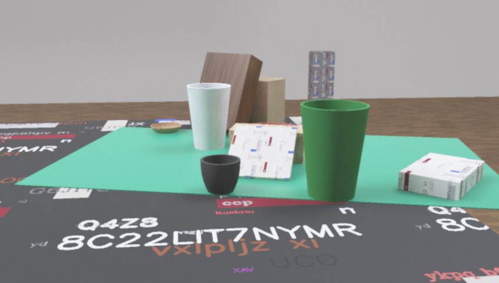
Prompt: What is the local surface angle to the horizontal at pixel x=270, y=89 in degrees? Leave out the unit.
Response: 90

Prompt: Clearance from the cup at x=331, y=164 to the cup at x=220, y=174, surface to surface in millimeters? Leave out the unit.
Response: 74

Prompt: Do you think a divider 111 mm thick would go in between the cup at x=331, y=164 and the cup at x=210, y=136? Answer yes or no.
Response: yes

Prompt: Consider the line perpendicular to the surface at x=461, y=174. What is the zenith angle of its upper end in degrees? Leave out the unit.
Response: 0

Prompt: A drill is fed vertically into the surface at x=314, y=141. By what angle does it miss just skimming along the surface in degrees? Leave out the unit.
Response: 6

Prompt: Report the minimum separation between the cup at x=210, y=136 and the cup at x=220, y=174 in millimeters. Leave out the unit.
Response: 165

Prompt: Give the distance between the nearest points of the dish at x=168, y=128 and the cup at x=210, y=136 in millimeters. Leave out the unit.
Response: 86

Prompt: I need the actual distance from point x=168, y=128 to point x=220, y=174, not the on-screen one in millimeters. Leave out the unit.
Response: 340

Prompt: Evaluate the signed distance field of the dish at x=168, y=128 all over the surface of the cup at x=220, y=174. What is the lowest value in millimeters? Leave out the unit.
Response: 294

